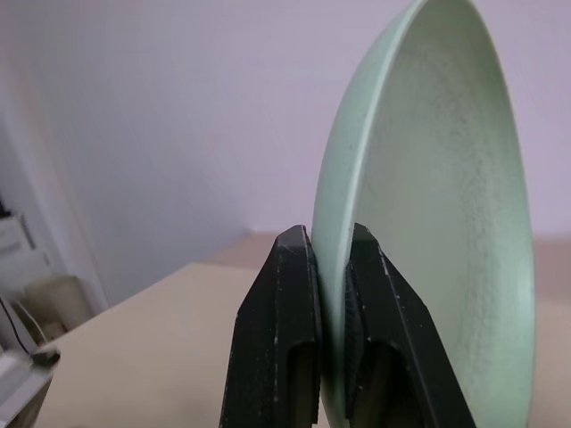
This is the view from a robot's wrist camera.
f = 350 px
Q: Could you work out the distance between the spot at pixel (467, 351) and the spot at pixel (494, 144)?
1: 109 millimeters
2: 48 millimeters
3: 72 millimeters
A: 1
Q: Could you work out the distance between the spot at pixel (367, 141) and the spot at pixel (326, 213)? A rough figure will do.
A: 17 millimeters
Q: Could you work out the distance between the spot at pixel (417, 104) and the spot at pixel (341, 358)?
1: 237 millimeters
2: 108 millimeters
A: 2
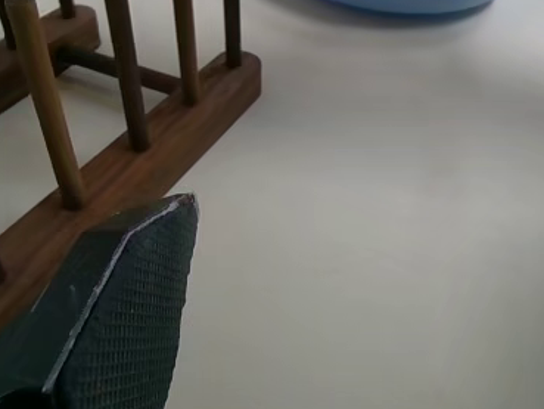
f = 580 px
Q: Could you work out the distance between the spot at pixel (283, 53) and the spot at pixel (90, 318)?
1: 184 millimeters
2: 674 millimeters
3: 284 millimeters
4: 437 millimeters
A: 3
Q: Could you work out the distance between the spot at pixel (294, 81) and the spot at pixel (84, 220)?
1: 46 millimeters
2: 147 millimeters
3: 26 millimeters
4: 82 millimeters
A: 2
Q: Could you work out the distance between the spot at pixel (381, 2) and the spot at pixel (16, 118)?
1: 340 millimeters
2: 218 millimeters
A: 2
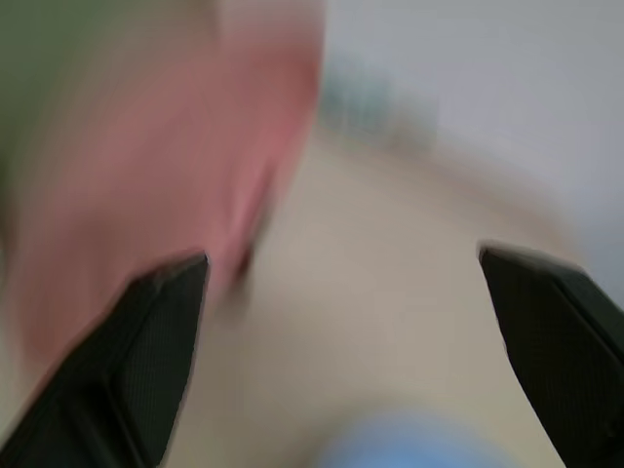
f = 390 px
Q: Could you work out the distance between the spot at pixel (591, 366) and the spot at pixel (124, 301)?
1: 81 millimeters
2: 175 millimeters
3: 816 millimeters
4: 378 millimeters
A: 1
Q: Could you work out the distance between the spot at pixel (563, 384) and the spot at pixel (550, 424)? A rough figure will do.
A: 10 millimeters
Q: Could you work out the distance between the spot at pixel (607, 337) and the spot at pixel (515, 282)?
1: 25 millimeters
2: 15 millimeters
A: 1
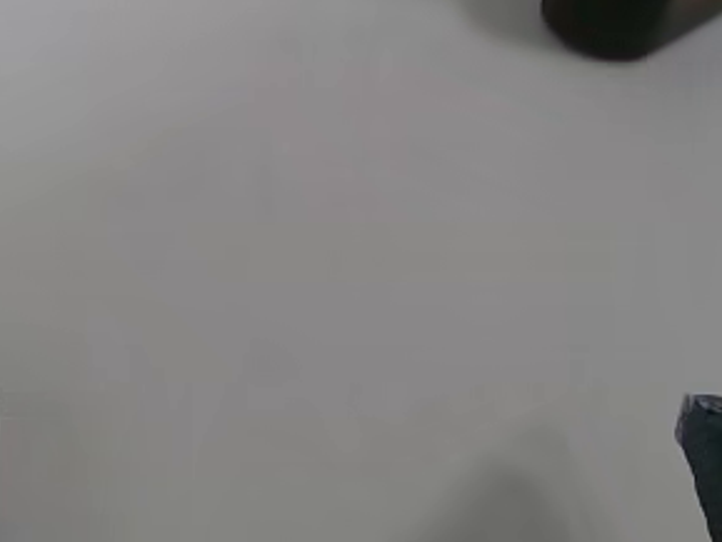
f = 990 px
Q: Could you work out the distance between the spot at pixel (653, 13) and the spot at pixel (455, 503)?
1: 165 millimeters
2: 277 millimeters
3: 98 millimeters
A: 3
Q: Could you work out the distance between the spot at pixel (226, 533) and the spot at pixel (336, 435)? A rough figure will do.
A: 19 millimeters
Q: Could you work out the distance between the spot at pixel (390, 1) and the spot at pixel (428, 430)?
1: 50 millimeters
2: 158 millimeters
3: 89 millimeters
4: 280 millimeters
A: 3
